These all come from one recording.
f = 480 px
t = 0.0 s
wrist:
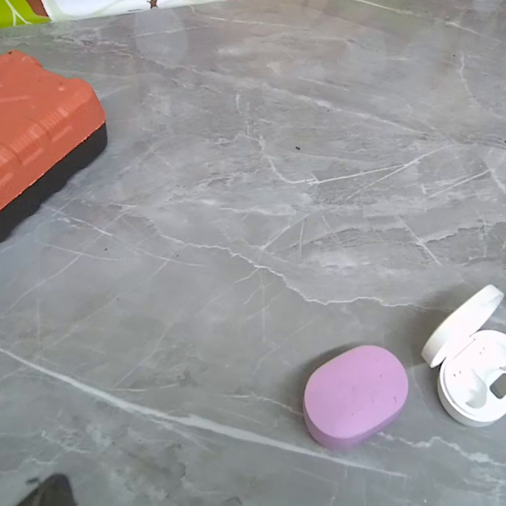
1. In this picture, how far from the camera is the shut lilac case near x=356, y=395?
10.0 inches
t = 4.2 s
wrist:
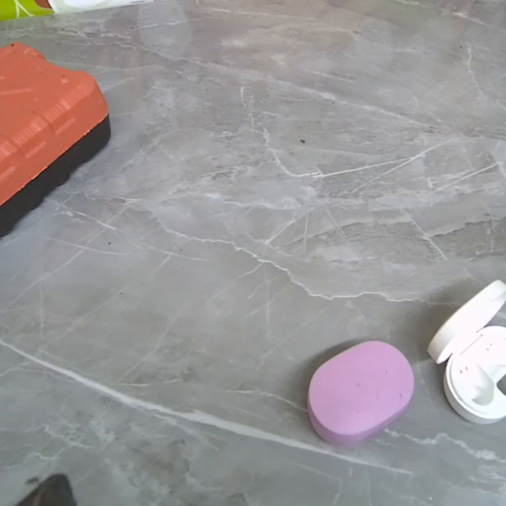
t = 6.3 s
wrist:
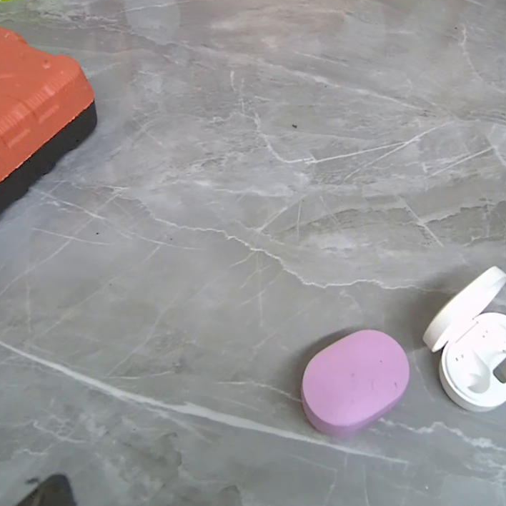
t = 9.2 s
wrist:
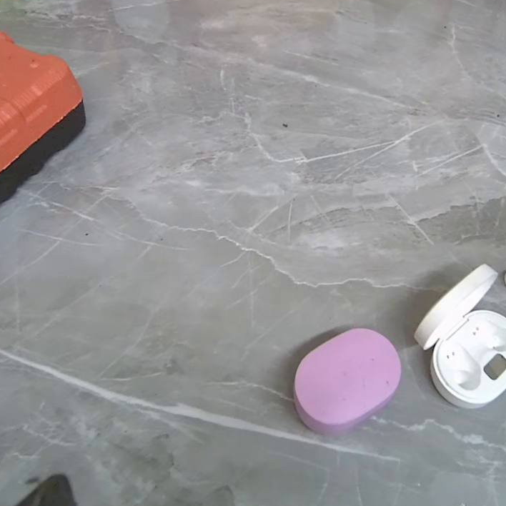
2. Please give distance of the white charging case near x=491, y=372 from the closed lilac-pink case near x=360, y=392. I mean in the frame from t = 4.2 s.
3.1 inches
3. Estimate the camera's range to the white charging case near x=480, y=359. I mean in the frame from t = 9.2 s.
10.5 inches
